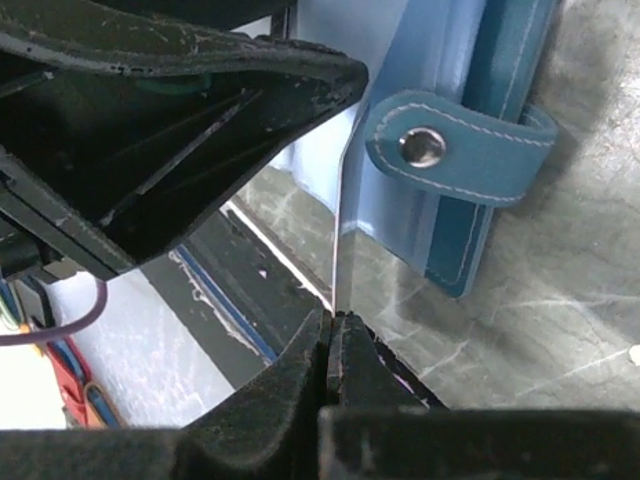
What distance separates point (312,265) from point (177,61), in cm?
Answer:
13 cm.
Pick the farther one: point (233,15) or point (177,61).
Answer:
Point (233,15).
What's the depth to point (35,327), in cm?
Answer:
70 cm.
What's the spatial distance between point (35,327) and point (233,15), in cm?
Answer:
62 cm.
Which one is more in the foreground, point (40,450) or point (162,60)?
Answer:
Point (40,450).
